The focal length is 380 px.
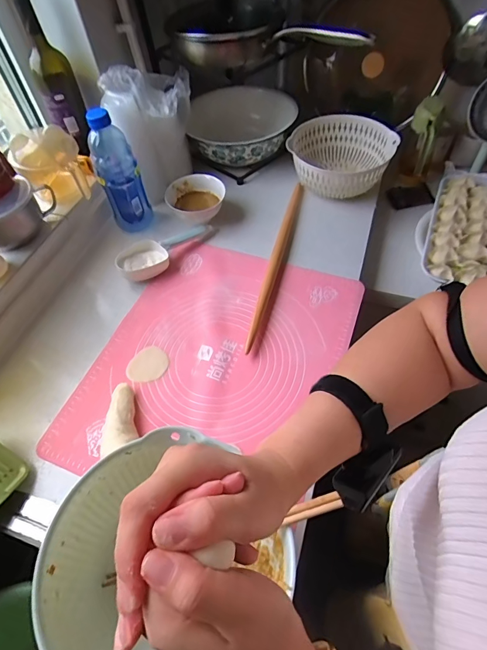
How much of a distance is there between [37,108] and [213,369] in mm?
689

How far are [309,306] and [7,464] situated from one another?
0.540m

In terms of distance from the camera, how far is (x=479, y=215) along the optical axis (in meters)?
0.792

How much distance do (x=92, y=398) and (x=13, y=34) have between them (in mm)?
691

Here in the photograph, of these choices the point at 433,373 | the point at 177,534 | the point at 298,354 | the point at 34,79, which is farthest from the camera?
the point at 34,79

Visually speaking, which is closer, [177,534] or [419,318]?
[177,534]

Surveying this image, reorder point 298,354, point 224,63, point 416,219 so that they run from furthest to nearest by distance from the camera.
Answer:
point 416,219 > point 224,63 > point 298,354

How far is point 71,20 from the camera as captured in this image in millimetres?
692

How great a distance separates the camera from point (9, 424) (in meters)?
0.637

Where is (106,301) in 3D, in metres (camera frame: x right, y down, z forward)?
(-0.322, -0.054, 0.898)

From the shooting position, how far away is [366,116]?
0.884 meters

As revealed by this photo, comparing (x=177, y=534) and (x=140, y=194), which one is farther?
(x=140, y=194)

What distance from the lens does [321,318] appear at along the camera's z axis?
69.5cm

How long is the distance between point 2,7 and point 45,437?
0.751 m

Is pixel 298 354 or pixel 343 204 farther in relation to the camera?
pixel 343 204

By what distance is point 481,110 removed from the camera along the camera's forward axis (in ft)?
2.556

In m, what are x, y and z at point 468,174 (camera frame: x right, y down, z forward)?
(0.535, -0.358, 0.909)

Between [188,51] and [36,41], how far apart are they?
10.86 inches

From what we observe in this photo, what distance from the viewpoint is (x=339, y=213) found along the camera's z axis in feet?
2.767

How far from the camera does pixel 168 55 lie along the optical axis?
2.801 feet

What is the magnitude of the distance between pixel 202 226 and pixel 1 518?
0.614 meters

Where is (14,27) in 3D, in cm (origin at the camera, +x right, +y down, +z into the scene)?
(-42.1, -54.5, 70.2)

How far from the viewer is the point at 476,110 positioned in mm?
780
